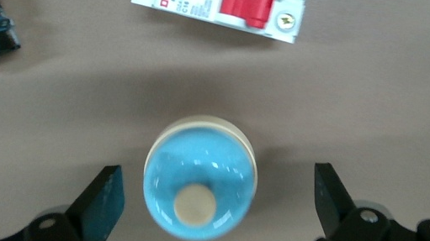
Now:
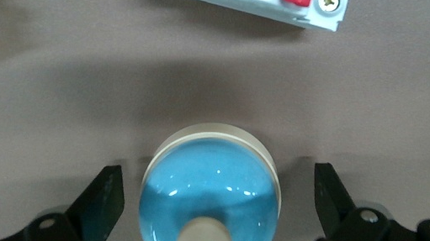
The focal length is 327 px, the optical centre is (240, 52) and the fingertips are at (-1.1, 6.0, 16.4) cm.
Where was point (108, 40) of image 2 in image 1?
[117, 49]
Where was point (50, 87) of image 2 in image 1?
[70, 88]
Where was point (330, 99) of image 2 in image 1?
[296, 95]
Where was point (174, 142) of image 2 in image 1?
[171, 131]
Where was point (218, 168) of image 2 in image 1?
[206, 150]
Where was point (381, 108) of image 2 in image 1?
[339, 103]
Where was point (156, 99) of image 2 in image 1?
[156, 96]
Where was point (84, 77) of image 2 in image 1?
[97, 79]
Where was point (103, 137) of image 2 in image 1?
[112, 128]
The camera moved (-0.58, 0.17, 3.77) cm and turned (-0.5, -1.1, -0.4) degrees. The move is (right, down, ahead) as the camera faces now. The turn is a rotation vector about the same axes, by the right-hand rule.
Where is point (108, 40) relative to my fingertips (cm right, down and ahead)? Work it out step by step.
Same point in image 1: (117, 49)
Lens distortion: small
Corrected for the turn = (117, 49) rotated by (0.5, 1.1, 0.4) degrees = (124, 45)
Shift in x = 124 - 108 = 16 px
Pixels from centre = 124 - 240 = -116 px
Depth = (focal length × move right - pixels from centre × move ahead) / shift = (327 × (-0.58) - (-116) × 3.77) / 16 = (-189.66 - (-437.32)) / 16 = 247.66 / 16 = 15.5 cm
Right of the camera = (x - centre x) × depth / focal length = (108 - 240) × 15.5 / 327 = -6.3 cm
Down from the camera = (y - centre y) × depth / focal length = (40 - 52) × 15.5 / 327 = -0.6 cm
Offset = (right, down, depth) - fingertips = (-6.3, -0.6, 15.5) - (-1.1, 6.0, 16.4) = (-5.2, -6.6, -0.9) cm
Would closing now pinch that exact spot? no
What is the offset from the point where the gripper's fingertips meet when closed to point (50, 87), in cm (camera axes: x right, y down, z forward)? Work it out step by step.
Same point in image 1: (70, 88)
Lens distortion: small
Corrected for the turn = (70, 88) rotated by (0.5, 1.1, 0.4) degrees = (78, 84)
Shift in x = 78 - 50 = 28 px
Pixels from centre = 78 - 240 = -162 px
Depth = (focal length × move right - pixels from centre × move ahead) / shift = (327 × (-0.58) - (-162) × 3.77) / 28 = (-189.66 - (-610.74)) / 28 = 421.08 / 28 = 15.0 cm
Right of the camera = (x - centre x) × depth / focal length = (50 - 240) × 15.0 / 327 = -8.7 cm
Down from the camera = (y - centre y) × depth / focal length = (87 - 52) × 15.0 / 327 = 1.6 cm
Offset = (right, down, depth) - fingertips = (-8.7, 1.6, 15.0) - (-1.1, 6.0, 16.4) = (-7.6, -4.4, -1.4) cm
Would closing now pinch that exact spot? no
